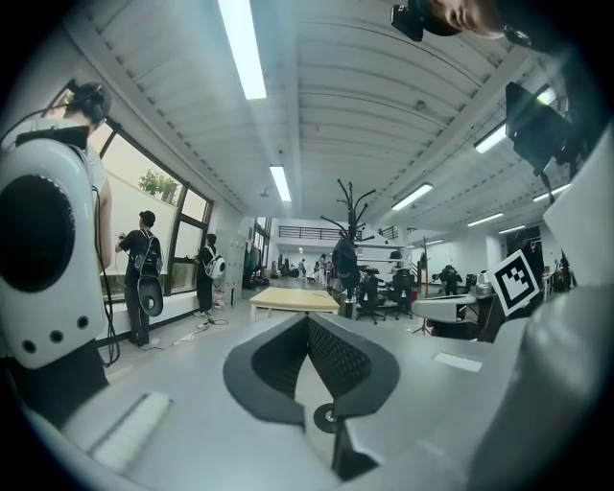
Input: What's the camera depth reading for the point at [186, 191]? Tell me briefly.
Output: About 2.23 meters.
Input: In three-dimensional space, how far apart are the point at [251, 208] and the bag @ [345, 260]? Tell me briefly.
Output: Around 4.18 meters.
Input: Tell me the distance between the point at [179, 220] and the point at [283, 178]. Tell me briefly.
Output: It comes to 2.09 meters.
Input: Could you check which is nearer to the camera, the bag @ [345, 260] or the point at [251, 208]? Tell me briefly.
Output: The bag @ [345, 260].
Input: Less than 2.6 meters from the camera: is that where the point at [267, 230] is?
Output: No.
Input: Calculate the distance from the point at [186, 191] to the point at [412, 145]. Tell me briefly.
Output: Approximately 3.87 meters.
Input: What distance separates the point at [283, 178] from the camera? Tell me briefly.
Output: It's about 2.15 meters away.
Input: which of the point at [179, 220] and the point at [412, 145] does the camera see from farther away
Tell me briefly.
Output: My answer is the point at [179, 220].
